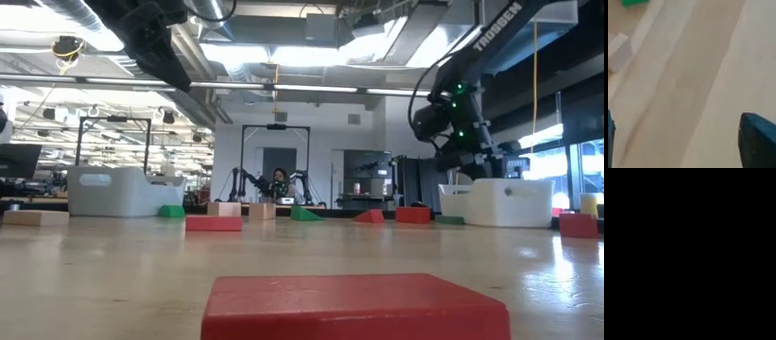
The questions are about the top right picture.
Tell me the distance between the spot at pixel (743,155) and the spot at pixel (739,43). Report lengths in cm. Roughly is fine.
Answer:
27 centimetres
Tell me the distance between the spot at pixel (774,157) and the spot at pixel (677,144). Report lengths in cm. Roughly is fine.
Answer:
24 centimetres
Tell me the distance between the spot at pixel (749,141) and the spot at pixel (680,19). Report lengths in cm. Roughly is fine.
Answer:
29 centimetres
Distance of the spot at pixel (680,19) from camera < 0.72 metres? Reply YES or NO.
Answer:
YES
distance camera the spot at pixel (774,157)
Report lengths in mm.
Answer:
86 millimetres
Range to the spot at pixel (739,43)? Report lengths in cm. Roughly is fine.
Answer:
37 centimetres
